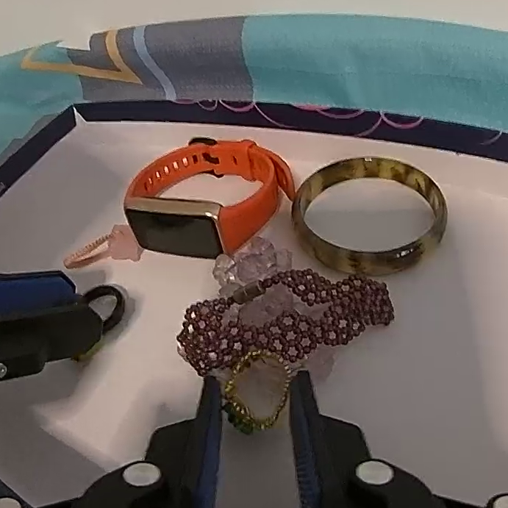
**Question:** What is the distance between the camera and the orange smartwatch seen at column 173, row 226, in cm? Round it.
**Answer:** 17 cm

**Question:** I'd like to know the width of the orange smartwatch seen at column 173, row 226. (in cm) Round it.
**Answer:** 7 cm

